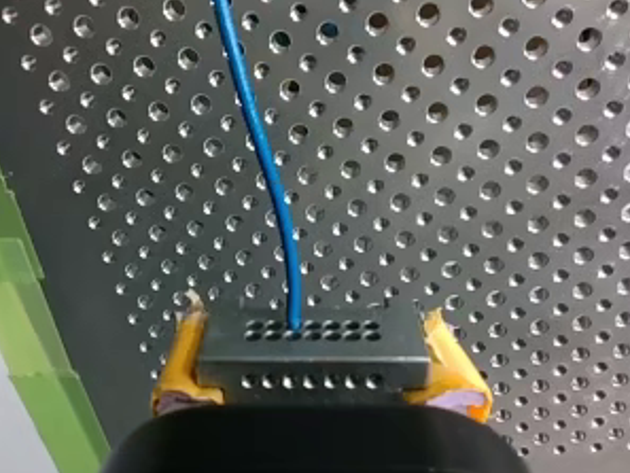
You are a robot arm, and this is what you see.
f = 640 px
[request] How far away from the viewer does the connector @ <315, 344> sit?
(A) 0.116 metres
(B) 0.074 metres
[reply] A
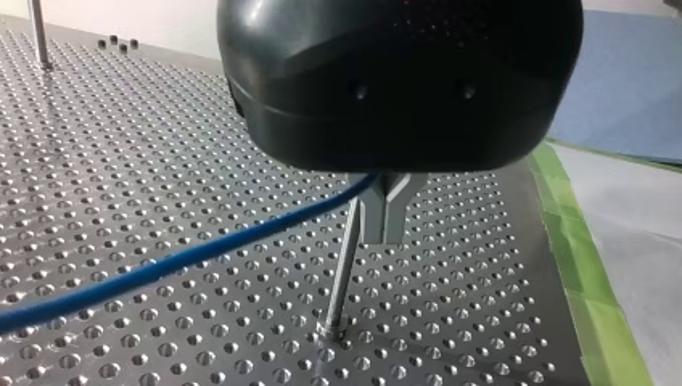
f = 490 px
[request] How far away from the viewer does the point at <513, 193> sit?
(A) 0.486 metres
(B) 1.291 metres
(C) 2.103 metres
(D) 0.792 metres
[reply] A
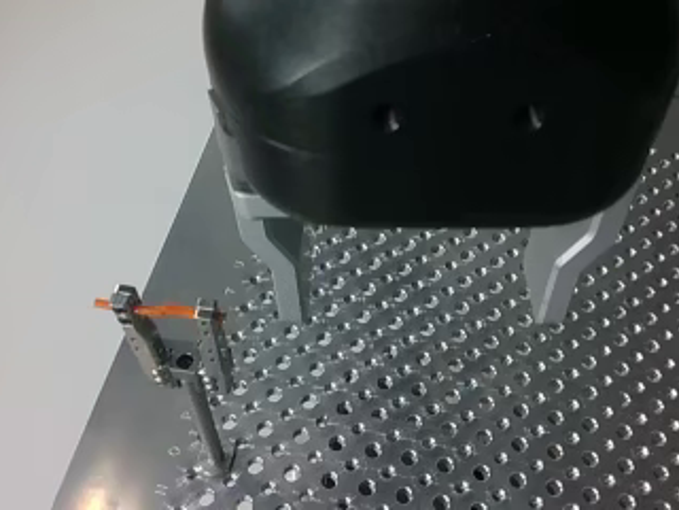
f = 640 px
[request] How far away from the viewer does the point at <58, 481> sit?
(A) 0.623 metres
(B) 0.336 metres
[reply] B
